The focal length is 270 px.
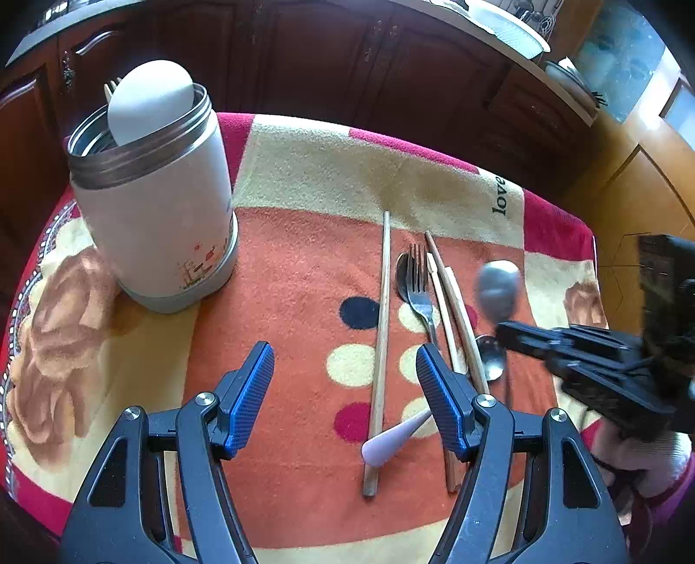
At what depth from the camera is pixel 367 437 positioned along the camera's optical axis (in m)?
0.159

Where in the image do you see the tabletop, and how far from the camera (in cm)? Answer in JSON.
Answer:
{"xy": [304, 182], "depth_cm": 22.9}

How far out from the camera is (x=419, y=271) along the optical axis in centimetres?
23.5

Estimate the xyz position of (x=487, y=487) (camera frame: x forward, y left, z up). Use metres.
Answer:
(0.042, -0.033, -0.047)

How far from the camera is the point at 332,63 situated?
0.627m

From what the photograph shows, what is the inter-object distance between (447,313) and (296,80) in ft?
2.844

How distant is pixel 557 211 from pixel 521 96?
0.685 metres

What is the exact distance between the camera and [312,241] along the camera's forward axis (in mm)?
223

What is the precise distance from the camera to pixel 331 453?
0.485ft

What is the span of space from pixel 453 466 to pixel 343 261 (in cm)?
18.8

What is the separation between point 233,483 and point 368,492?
86 millimetres

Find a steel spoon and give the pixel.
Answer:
(498, 289)

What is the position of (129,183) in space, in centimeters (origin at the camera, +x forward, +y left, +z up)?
(8.1, 9.1, 4.3)

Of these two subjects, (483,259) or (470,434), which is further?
(483,259)

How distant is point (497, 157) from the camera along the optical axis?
868mm

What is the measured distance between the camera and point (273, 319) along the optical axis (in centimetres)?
18.4

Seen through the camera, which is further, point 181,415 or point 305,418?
point 305,418

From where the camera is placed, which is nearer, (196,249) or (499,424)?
(499,424)

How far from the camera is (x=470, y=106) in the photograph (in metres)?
0.706
